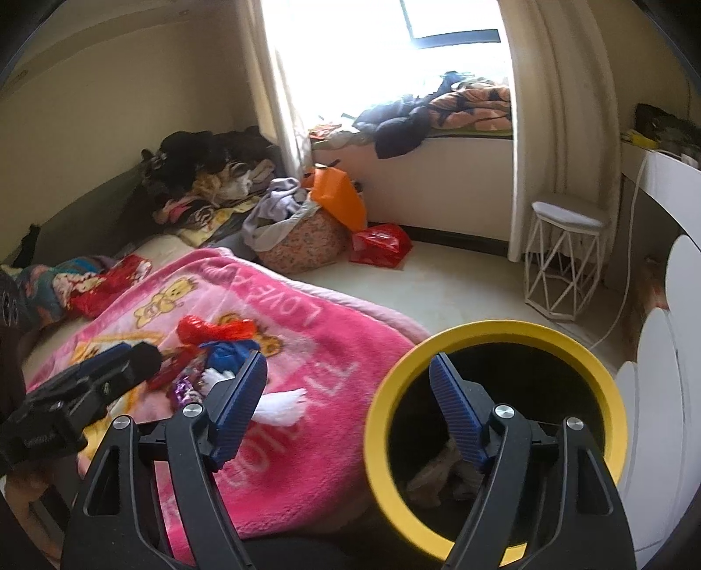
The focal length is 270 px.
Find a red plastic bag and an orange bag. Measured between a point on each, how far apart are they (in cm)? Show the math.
Red plastic bag: pixel (383, 246), depth: about 148.5 cm
Orange bag: pixel (334, 193), depth: about 146.8 cm
Difference in the image plane: about 41.2 cm
Depth difference = 148.5 - 146.8 = 1.7 cm
Distance = sqrt(difference in the image plane^2 + depth difference^2) = sqrt(41.2^2 + 1.7^2) = 41.2 cm
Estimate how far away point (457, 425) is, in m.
0.08
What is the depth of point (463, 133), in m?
1.09
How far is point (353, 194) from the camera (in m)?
1.55
